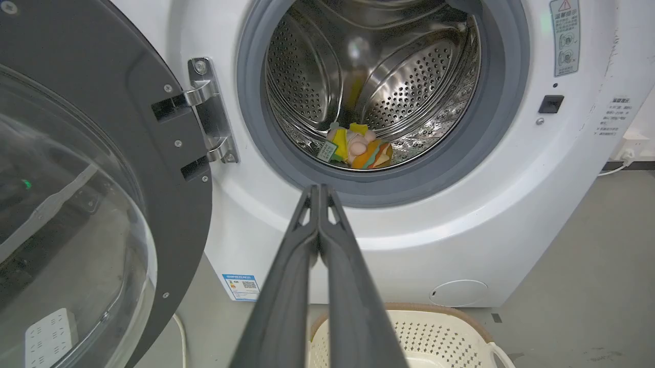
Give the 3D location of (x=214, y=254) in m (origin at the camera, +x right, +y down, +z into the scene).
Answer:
(-0.205, 0.146, 0.476)

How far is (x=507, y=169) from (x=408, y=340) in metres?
0.360

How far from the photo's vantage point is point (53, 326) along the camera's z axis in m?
0.235

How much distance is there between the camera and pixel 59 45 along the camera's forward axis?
0.175 metres

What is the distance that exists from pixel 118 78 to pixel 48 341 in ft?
0.877

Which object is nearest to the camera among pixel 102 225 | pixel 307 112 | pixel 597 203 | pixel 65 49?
pixel 65 49

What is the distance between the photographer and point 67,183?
20.6 cm

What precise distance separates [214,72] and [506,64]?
0.327m

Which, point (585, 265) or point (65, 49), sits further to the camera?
point (585, 265)

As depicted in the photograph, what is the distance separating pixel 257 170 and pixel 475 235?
35.7 cm

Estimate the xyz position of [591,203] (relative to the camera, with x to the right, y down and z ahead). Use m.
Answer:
(0.875, 0.084, 0.764)

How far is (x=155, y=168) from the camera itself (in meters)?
0.257

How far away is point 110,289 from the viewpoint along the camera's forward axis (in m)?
0.265

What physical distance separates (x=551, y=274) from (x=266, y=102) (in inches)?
30.93

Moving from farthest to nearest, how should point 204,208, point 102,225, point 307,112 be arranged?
point 307,112 > point 204,208 > point 102,225

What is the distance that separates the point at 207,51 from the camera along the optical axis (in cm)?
28.2

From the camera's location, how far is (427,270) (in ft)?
1.495

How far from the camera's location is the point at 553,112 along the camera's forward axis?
28.7cm

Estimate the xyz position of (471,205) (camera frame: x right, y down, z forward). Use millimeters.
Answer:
(231, 43, 382)

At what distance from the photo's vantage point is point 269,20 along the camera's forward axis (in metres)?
0.256

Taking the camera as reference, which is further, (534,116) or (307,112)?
(307,112)

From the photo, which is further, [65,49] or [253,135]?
[253,135]

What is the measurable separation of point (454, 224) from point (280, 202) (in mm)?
283
